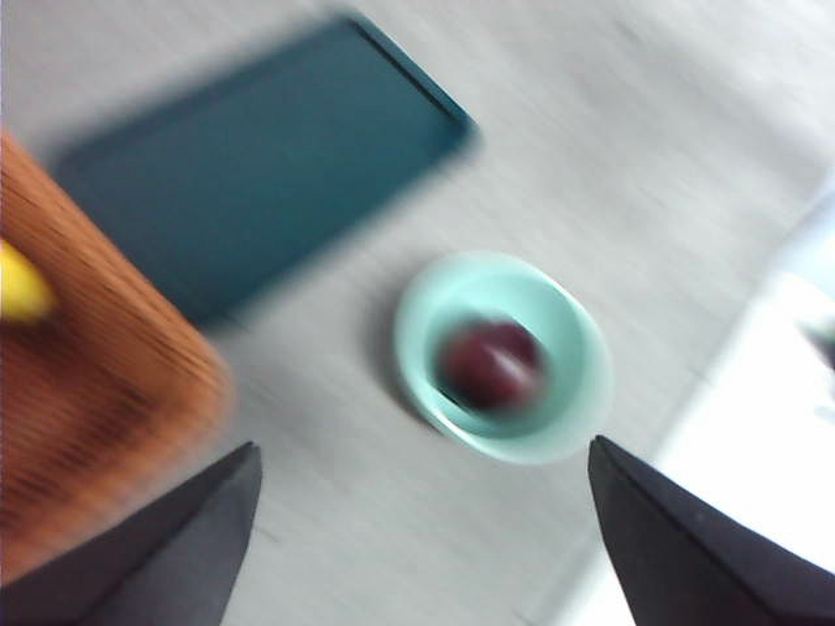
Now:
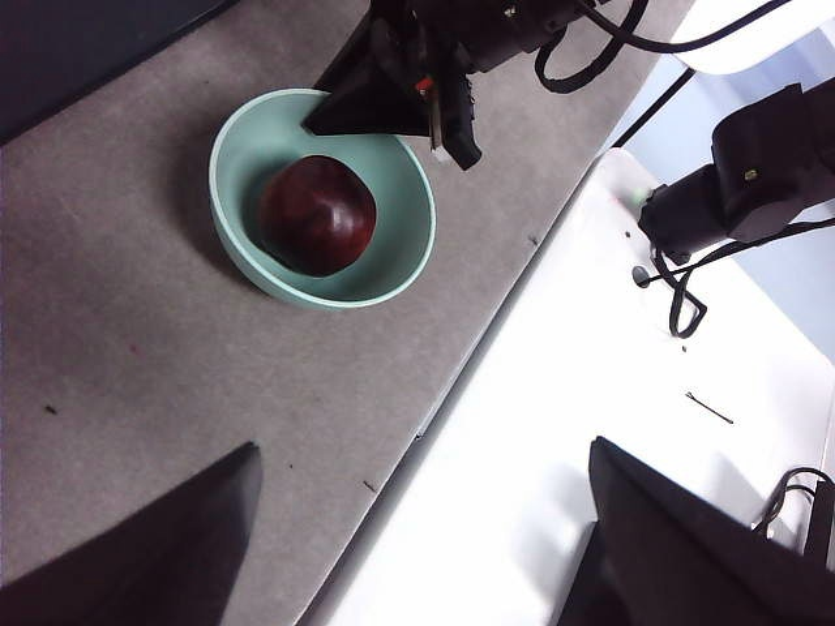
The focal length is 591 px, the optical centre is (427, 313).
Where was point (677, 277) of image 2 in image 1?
out of view
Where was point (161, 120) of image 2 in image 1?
[364, 284]
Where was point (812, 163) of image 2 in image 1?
out of view
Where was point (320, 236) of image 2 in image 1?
[494, 389]
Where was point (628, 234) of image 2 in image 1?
[813, 371]
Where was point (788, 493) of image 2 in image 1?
out of view
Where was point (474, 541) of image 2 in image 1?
out of view
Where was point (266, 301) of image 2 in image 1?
[443, 442]
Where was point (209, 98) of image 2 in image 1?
[402, 261]
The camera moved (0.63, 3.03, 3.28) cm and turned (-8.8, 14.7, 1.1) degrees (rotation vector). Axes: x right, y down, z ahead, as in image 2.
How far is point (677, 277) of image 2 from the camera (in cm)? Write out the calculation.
Same point in image 1: out of view, so can't triangulate
Depth ≈ 51.4 cm
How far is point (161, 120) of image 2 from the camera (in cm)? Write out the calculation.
Same point in image 1: (364, 284)
Lens distortion: small
With the camera's turn undone = (364, 284) rotated by (8.8, -14.7, -1.1) degrees = (198, 189)
Shift in y = 189 - 120 = 69 px
Pixels from centre = 189 - 313 = -124 px
Depth = (focal length * move down - pixels from centre * move ahead) / shift = (591 * 3.03 - (-124) * 3.28) / 69 = (1790.73 - (-406.72)) / 69 = 2197.45 / 69 = 31.8 cm
